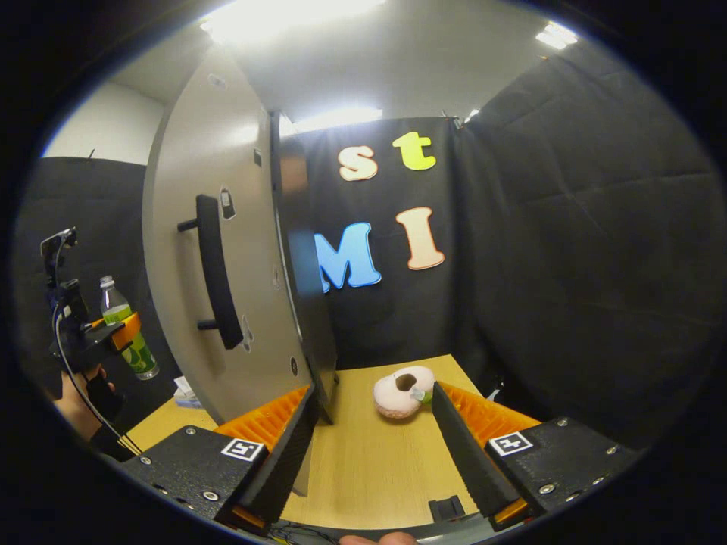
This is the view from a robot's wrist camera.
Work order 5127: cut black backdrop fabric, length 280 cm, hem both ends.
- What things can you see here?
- Gripper jaws, a door with a handle, a bottle, a round pink plush-like item, colorful letters, black curtains
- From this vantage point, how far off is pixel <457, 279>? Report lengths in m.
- 0.943 m
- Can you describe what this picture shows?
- A fisheye view past two gripper jaws shows a pale door with a dark handle standing open over a wooden surface, with black curtains and colorful letters behind it and another gripper holding a green-labeled bottle at the left.
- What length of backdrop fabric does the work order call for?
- 280 cm
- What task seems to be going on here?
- Apparently handling a bottle by an open door
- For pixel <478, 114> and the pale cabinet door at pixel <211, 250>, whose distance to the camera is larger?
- pixel <478, 114>
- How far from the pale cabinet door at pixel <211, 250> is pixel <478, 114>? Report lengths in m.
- 1.166 m
